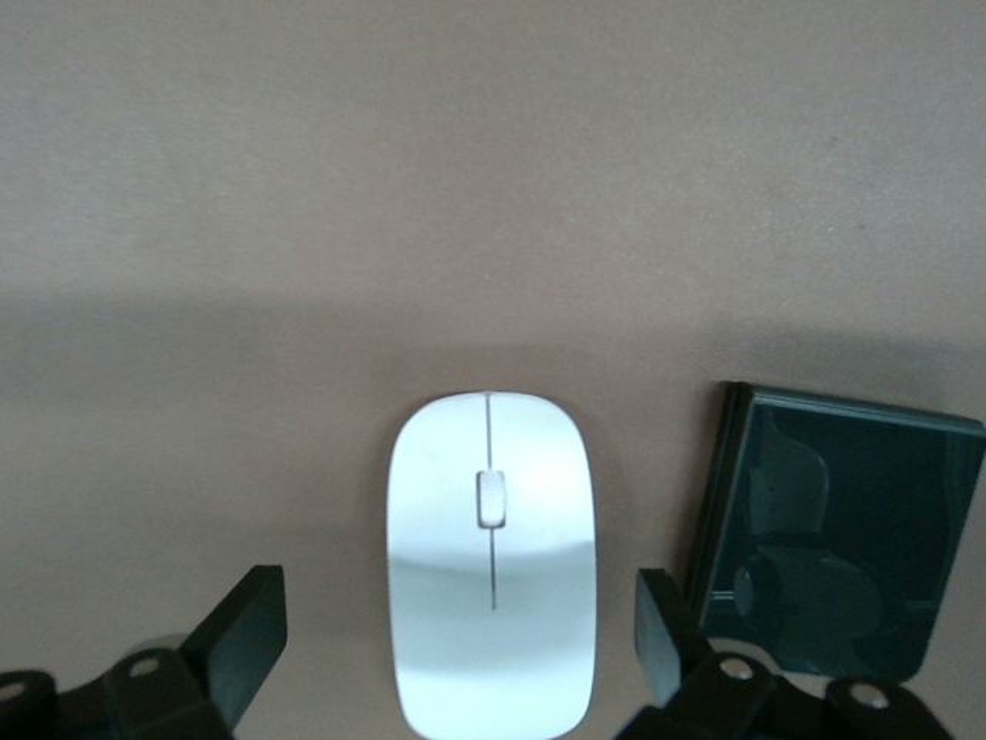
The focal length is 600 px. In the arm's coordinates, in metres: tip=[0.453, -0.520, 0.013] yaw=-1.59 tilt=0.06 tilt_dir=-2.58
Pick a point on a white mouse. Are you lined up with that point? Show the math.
White mouse: at (493, 563)
Going straight down, the gripper lands at: (460, 602)
Error right in the picture ≈ 0.009 m
Error up in the picture ≈ 0.014 m
Picture right, in the arm's axes = (cos(yaw), sin(yaw)) = (cos(-1.59), sin(-1.59)) = (-0.019, -1.000)
Picture up, in the arm's axes = (-sin(yaw), cos(yaw)) = (1.000, -0.019)
Move = error right × picture right + error up × picture up = 0.009 × (-0.019, -1.000) + 0.014 × (1.000, -0.019) = (0.014, -0.009) m
Goal = tip + move = (0.453, -0.520) + (0.014, -0.009) = (0.467, -0.529) m
Length of the move = √(0.014² + (-0.009)²) = 0.017 m
Lined up (within 0.02 m)? 0.017 < 0.02, so yes
